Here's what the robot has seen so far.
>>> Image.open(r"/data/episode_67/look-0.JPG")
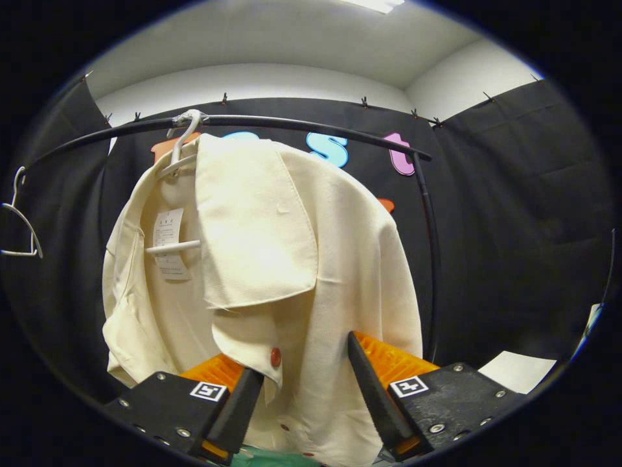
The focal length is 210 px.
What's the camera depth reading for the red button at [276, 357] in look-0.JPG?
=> 10.6 cm
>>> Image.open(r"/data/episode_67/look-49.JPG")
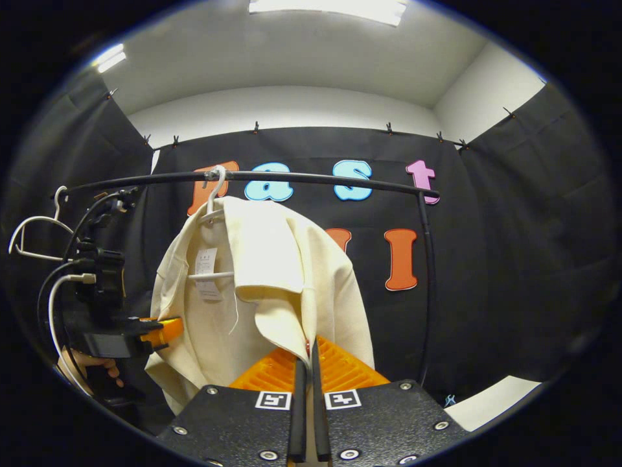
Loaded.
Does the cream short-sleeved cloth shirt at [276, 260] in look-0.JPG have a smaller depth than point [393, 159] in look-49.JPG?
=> Yes
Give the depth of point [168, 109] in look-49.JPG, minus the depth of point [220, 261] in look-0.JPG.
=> 140.2 cm
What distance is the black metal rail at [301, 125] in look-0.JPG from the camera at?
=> 25.8 cm
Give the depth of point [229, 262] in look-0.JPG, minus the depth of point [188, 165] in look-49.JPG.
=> -90.4 cm
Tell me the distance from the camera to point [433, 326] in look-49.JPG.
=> 33.5 cm
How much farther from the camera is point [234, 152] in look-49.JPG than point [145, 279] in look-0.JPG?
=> 87.0 cm
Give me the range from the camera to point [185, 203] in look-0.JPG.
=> 18.9 cm
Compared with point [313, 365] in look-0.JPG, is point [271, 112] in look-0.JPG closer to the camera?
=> No
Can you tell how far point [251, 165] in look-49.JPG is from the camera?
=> 101.9 cm
